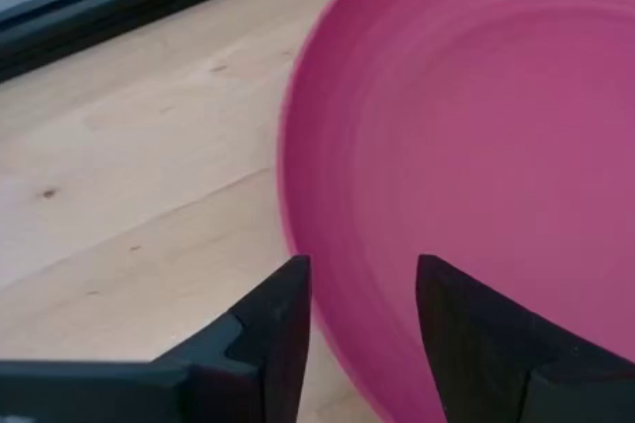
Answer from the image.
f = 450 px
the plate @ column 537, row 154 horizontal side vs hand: Right.
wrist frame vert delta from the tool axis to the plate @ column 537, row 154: Up by 0.6 centimetres.
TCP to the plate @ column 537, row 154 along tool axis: 9.8 centimetres.
